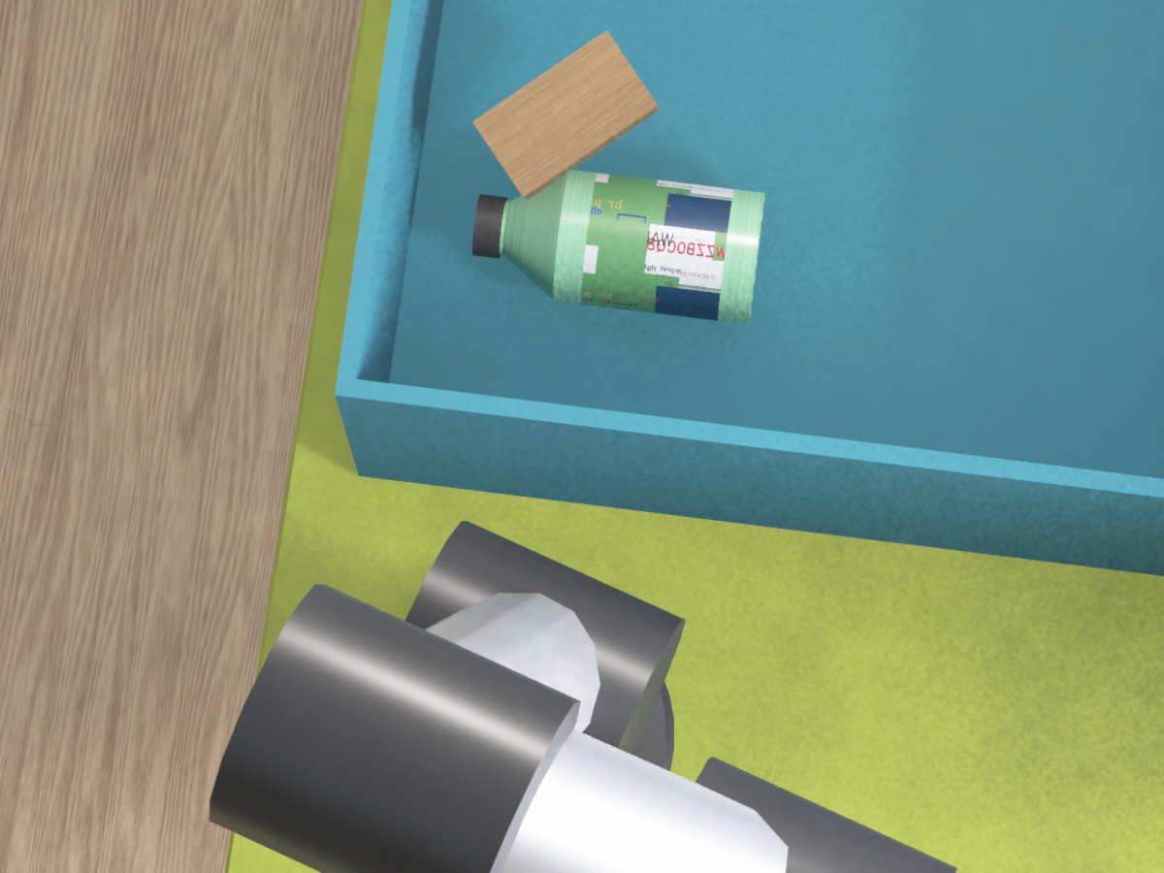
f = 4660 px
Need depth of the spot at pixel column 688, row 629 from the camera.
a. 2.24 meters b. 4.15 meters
a. 2.24 meters
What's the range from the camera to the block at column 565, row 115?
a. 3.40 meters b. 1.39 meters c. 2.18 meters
c. 2.18 meters
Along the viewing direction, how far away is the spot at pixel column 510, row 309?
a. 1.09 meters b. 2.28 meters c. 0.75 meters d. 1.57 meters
b. 2.28 meters
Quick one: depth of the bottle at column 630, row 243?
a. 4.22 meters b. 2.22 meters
b. 2.22 meters
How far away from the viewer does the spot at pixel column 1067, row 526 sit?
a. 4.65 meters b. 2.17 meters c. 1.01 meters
b. 2.17 meters
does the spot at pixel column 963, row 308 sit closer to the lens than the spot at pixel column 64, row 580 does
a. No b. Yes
b. Yes
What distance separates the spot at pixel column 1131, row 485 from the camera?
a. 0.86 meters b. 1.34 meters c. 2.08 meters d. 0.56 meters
c. 2.08 meters
